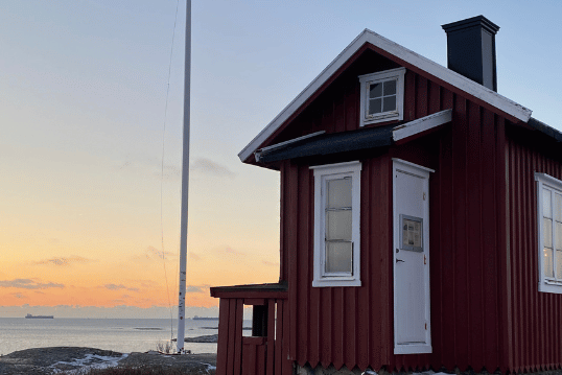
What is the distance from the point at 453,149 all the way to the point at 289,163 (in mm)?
2506

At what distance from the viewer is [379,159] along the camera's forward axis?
31.7 ft

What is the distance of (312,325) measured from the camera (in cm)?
1010

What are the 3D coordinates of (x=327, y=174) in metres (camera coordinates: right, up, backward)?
(0.70, 0.19, -10.34)

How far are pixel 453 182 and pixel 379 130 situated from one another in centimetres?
136

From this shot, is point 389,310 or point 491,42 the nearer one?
point 389,310

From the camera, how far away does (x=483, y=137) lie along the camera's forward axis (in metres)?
10.1

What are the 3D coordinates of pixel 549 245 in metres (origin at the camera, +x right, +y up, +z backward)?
(4.43, -0.97, -11.37)

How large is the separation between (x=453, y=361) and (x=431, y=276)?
125 cm

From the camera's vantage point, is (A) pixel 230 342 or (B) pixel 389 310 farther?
(A) pixel 230 342

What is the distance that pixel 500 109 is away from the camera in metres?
9.61

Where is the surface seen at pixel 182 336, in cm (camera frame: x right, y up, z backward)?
(-339, -513, -2331)

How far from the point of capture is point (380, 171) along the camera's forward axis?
962cm

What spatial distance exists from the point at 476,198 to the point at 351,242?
1.92m

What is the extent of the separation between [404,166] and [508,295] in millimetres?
2277

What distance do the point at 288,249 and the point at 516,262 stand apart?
3.35m

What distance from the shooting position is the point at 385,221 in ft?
31.0

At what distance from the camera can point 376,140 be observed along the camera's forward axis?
9.26 meters

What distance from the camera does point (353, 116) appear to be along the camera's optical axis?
11181mm

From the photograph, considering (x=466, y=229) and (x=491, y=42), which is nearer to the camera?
(x=466, y=229)

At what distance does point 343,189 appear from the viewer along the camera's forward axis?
10.2m
